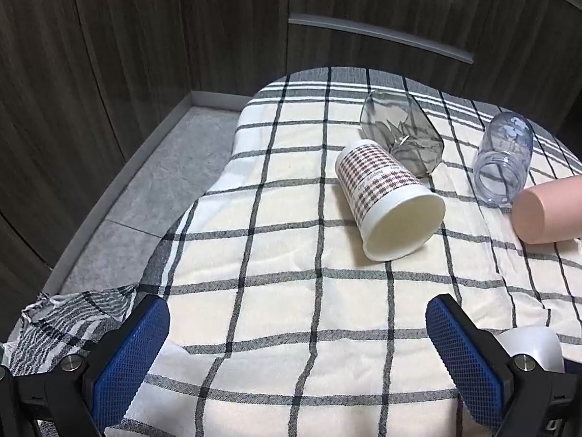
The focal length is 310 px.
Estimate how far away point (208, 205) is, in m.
0.29
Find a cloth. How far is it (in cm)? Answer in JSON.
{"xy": [299, 394], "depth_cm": 18.5}
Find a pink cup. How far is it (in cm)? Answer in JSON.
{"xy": [556, 210], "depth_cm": 23.8}
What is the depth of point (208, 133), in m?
1.11
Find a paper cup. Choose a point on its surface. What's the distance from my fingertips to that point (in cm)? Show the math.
Where the fingertips would meet: pixel (297, 290), depth ≈ 13.1 cm
Paper cup: pixel (396, 213), depth ≈ 21.7 cm
Ahead = object depth − fingertip depth = 21.7 − 13.1 = 8.6 cm
Right of the fingertips ≈ 7.0 cm
Down from the fingertips ≈ -3.2 cm
Distance = √(ahead² + right² + down²) = √(8.6² + 7.0² + (-3.2)²) = 11.5 cm
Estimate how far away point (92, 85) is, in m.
0.63
